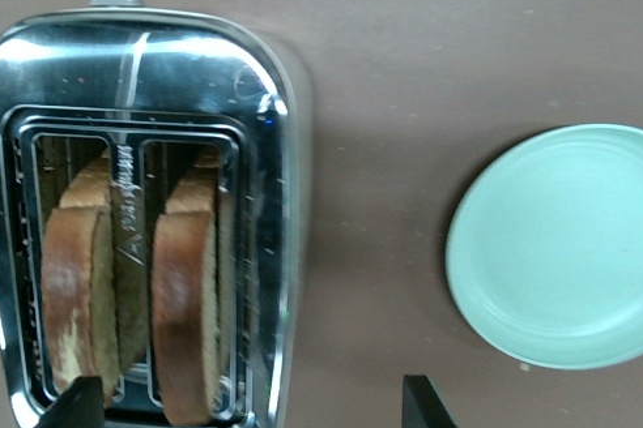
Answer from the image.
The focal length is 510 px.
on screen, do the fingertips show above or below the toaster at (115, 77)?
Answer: Below.
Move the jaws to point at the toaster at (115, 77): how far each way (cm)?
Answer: Left 6.3 centimetres, up 10.8 centimetres.
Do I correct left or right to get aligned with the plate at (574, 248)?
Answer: Right.
